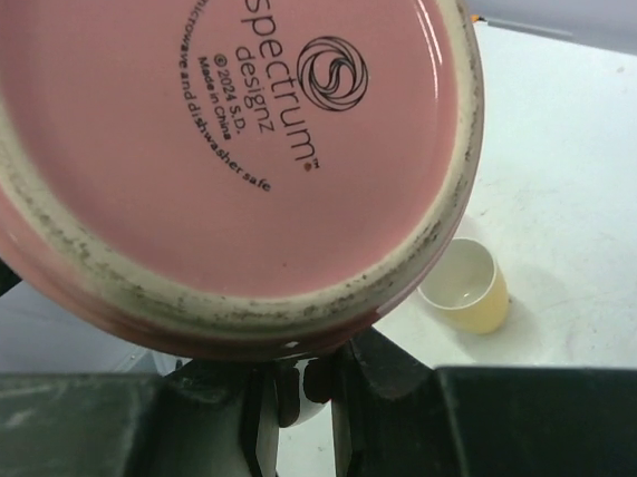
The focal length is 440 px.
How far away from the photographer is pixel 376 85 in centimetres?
8.9

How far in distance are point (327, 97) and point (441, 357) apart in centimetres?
46.6

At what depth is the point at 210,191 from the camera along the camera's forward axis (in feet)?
0.247

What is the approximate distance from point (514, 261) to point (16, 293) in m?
0.708

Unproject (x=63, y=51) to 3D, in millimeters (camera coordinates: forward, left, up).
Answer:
(71, 42, 31)

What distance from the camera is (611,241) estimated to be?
0.464 metres

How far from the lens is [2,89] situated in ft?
0.218

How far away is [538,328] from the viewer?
45.9cm

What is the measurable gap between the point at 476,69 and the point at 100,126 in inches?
3.05

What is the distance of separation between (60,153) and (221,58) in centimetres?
3.2

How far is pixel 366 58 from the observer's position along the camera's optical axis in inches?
3.50

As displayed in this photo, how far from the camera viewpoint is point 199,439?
0.139ft

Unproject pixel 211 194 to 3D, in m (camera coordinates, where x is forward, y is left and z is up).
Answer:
(0.075, 0.018, 0.008)

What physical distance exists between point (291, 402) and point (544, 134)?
0.584 m

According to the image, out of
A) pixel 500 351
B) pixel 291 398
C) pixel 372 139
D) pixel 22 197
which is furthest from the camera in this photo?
pixel 500 351

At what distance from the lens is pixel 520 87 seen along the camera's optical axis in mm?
638

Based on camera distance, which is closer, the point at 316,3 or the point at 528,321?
the point at 316,3

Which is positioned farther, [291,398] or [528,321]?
[528,321]

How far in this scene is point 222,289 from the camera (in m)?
0.071

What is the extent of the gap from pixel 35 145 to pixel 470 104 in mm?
82

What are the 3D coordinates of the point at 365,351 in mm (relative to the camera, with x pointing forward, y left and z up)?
(91, -10, -23)

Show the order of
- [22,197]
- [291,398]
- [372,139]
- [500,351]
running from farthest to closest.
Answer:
[500,351]
[291,398]
[372,139]
[22,197]
